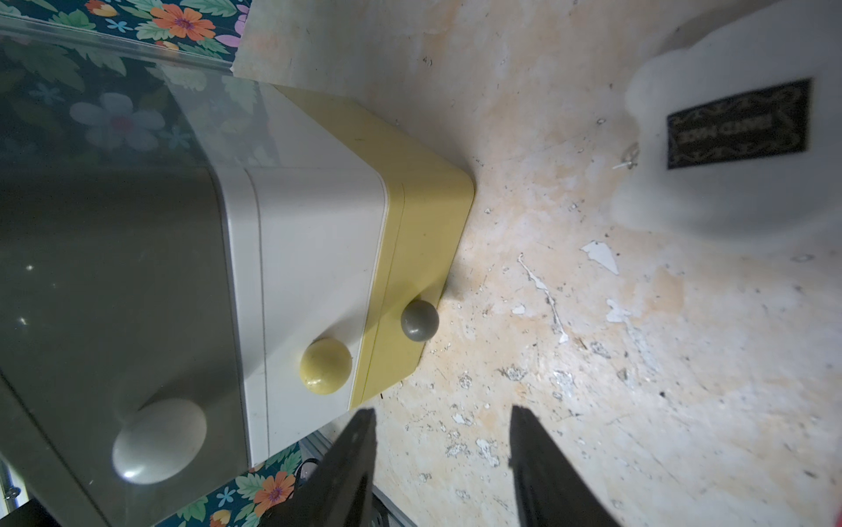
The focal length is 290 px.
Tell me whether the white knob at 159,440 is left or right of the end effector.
Left, as far as I can tell.
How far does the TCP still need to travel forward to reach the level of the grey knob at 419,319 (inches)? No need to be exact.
Roughly 4 inches ahead of the tips.
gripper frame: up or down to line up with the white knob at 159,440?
It's down.
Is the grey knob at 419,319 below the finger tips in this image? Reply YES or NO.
NO.
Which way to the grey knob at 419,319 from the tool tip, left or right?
Going by the photo, left.
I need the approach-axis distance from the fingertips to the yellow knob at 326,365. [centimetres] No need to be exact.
Around 6 centimetres forward.
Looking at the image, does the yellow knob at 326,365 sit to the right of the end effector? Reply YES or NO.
NO.
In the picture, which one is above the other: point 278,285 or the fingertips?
In the picture, point 278,285 is above the fingertips.
